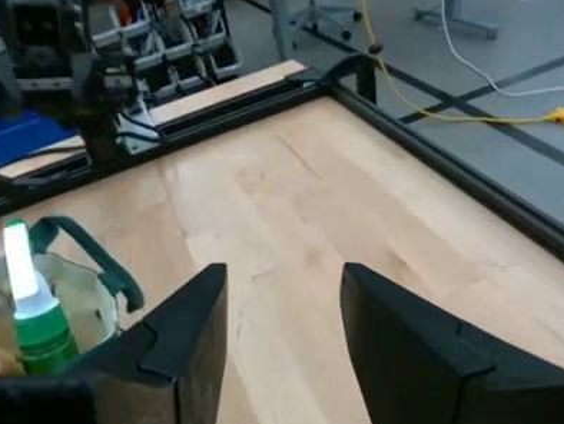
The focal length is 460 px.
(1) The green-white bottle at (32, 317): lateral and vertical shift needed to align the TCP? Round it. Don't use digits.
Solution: fourteen centimetres to the left and eleven centimetres down
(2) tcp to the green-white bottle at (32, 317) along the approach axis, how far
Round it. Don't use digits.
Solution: fourteen centimetres
